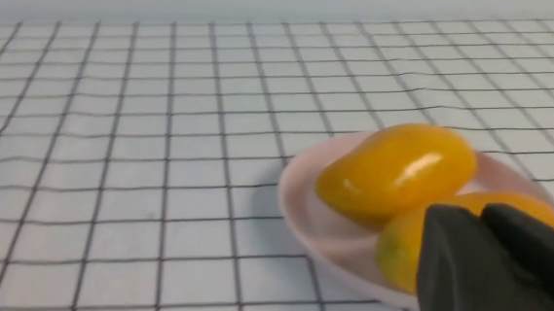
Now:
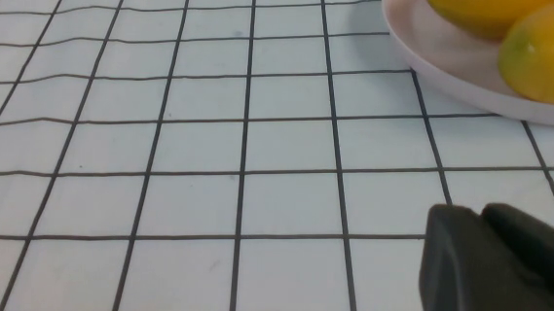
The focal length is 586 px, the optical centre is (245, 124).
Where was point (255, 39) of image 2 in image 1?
[166, 221]
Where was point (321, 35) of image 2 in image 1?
[227, 218]
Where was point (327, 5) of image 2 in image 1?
[232, 188]
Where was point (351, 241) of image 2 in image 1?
out of view
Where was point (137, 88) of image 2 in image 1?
[50, 275]
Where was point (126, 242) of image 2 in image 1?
out of view
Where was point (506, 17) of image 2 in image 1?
[382, 213]
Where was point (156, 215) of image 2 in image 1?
out of view
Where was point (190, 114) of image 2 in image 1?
[102, 303]
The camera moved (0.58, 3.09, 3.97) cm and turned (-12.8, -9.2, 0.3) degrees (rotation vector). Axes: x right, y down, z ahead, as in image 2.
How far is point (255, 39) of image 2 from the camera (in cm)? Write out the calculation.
Match in image 1: (166, 221)
Lens distortion: small
With the camera's turn undone = (166, 221) rotated by (12.8, 9.2, -0.3) degrees = (261, 89)
Parallax in y = 89 − 39 = 50 px
Pixels from centre = 89 − 124 = -35 px
Depth = (focal length × move down − pixels from centre × move ahead) ÷ parallax = (586 × 3.09 − (-35) × 3.97) ÷ 50 = (1810.74 − (-138.95)) ÷ 50 = 1949.69 ÷ 50 = 39.0 cm
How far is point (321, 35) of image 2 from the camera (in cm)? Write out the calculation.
Match in image 1: (227, 218)
Lens distortion: small
With the camera's turn undone = (227, 218) rotated by (12.8, 9.2, -0.3) degrees = (322, 86)
Parallax in y = 86 − 35 = 51 px
Pixels from centre = 86 − 124 = -38 px
Depth = (focal length × move down − pixels from centre × move ahead) ÷ parallax = (586 × 3.09 − (-38) × 3.97) ÷ 51 = (1810.74 − (-150.86)) ÷ 51 = 1961.6 ÷ 51 = 38.5 cm
